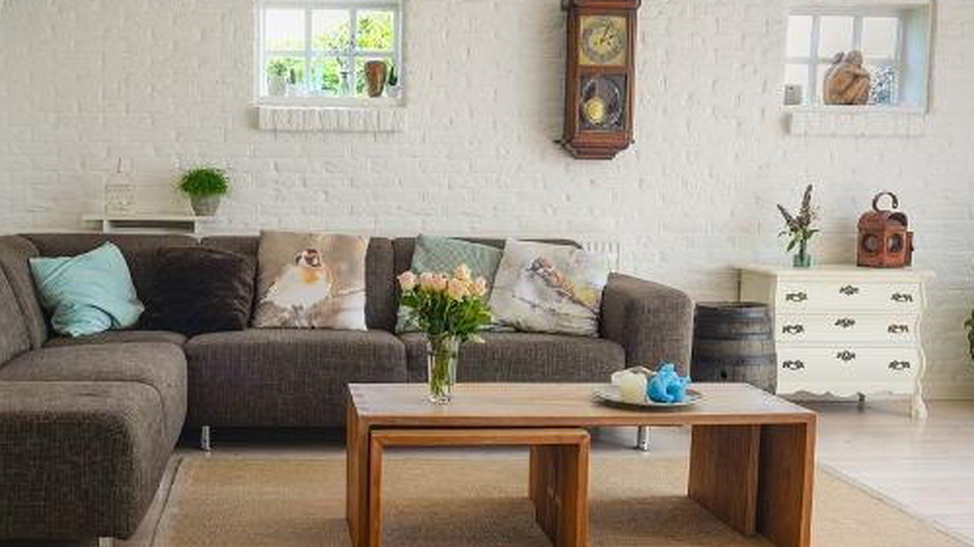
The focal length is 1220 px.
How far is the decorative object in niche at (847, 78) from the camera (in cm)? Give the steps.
Edge pixels: (850, 50), (850, 106)
Actual span ~ 29.4 cm
Apparent span = 106 - 50 = 56 px
Depth = focal length * actual span / apparent span = 1220 * 29.4 / 56 = 640.5 cm
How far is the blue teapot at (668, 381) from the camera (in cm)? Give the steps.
Edge pixels: (647, 383), (689, 383)
Actual span ~ 12.8 cm
Apparent span = 689 - 647 = 42 px
Depth = focal length * actual span / apparent span = 1220 * 12.8 / 42 = 371.8 cm
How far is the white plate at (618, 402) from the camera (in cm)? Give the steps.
Edge pixels: (593, 396), (701, 401)
Actual span ~ 33.3 cm
Apparent span = sqrt((701 - 593)**2 + (401 - 396)**2) = 108 px
Depth = focal length * actual span / apparent span = 1220 * 33.3 / 108 = 376.2 cm
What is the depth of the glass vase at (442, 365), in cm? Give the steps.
Edge pixels: (445, 334), (436, 403)
Actual span ~ 20.9 cm
Apparent span = sqrt((445 - 436)**2 + (403 - 334)**2) = 70 px
Depth = focal length * actual span / apparent span = 1220 * 20.9 / 70 = 364.3 cm
